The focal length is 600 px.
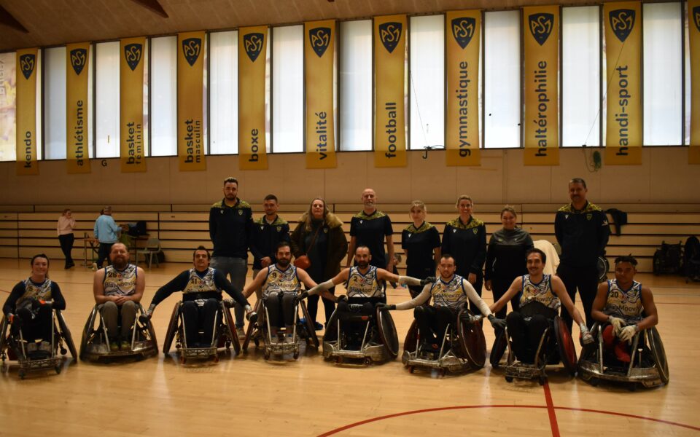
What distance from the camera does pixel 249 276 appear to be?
41.6 ft

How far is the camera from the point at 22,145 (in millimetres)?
15820

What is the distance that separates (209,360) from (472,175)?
8.91m

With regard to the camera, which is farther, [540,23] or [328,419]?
[540,23]

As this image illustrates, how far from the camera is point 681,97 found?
12.4 metres

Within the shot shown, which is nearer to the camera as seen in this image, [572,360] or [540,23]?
[572,360]

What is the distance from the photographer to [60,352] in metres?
5.69

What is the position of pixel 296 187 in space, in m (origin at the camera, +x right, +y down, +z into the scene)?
(-1.27, -0.73, 14.24)

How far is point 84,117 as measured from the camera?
50.2 feet

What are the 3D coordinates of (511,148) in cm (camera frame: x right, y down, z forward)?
(349, -150, 1302)

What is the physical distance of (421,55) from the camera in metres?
13.5

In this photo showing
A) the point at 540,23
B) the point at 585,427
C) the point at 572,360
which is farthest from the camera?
the point at 540,23

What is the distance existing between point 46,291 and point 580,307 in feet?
22.4

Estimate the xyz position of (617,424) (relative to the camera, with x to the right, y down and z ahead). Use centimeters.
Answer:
(171, 132, 386)

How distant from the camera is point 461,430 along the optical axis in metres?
3.81

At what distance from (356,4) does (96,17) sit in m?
6.52

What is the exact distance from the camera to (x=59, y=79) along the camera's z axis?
16016 millimetres

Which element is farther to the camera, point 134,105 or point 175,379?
point 134,105

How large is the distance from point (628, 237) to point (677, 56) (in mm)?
3884

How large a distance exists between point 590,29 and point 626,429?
1097 centimetres

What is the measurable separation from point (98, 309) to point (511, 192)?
9648mm

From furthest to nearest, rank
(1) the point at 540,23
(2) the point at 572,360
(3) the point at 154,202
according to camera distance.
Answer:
(3) the point at 154,202, (1) the point at 540,23, (2) the point at 572,360

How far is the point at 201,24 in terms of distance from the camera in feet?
47.5
